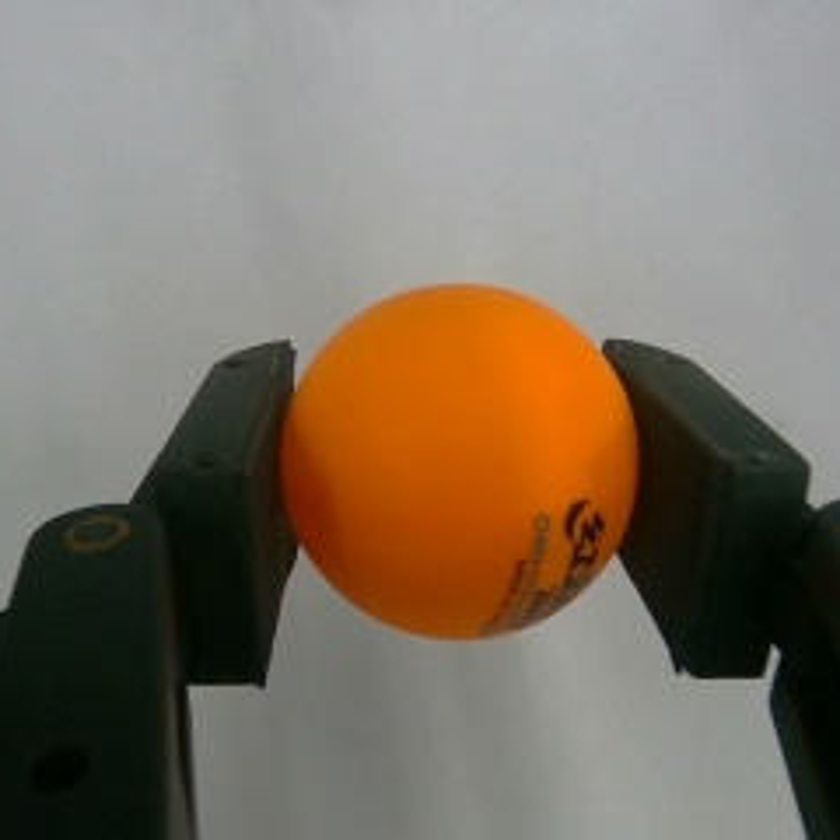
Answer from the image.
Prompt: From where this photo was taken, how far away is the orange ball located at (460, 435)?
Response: Maybe 8.2 centimetres.

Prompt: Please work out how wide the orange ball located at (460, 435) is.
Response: Best guess: 4.2 centimetres.

